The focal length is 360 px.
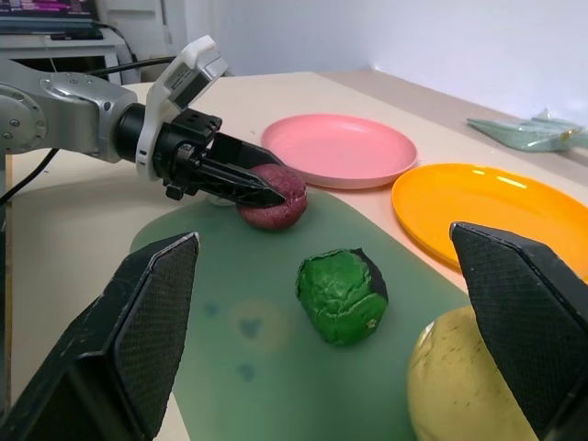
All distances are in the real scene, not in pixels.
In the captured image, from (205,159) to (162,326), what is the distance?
22.7cm

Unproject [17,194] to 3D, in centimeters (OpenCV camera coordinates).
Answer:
(-26.6, -2.5, 35.0)

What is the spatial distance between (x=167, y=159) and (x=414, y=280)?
214mm

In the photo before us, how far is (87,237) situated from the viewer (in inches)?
11.90

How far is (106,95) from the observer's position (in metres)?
0.276

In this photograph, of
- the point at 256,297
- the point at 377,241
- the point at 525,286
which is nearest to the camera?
the point at 525,286

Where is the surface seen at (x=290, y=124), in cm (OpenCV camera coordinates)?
(0.1, -13.5, 51.5)

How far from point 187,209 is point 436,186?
27.2 cm

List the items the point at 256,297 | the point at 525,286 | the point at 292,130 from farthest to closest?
the point at 292,130 > the point at 256,297 > the point at 525,286

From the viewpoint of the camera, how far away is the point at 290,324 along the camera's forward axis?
0.241 metres

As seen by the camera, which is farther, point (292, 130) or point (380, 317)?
point (292, 130)

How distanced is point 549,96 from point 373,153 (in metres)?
0.378

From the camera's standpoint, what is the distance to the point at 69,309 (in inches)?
9.59

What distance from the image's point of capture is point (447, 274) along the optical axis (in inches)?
11.64

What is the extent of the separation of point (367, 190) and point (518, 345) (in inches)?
13.23

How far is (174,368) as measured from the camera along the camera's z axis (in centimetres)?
7.9

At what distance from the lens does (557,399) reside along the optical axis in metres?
0.064

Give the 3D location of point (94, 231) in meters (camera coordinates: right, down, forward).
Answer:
(-0.169, 0.010, 0.310)

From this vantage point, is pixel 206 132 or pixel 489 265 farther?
pixel 206 132

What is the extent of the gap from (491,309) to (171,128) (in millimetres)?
257

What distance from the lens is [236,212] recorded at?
344 millimetres

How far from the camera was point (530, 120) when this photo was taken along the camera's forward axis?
588 millimetres
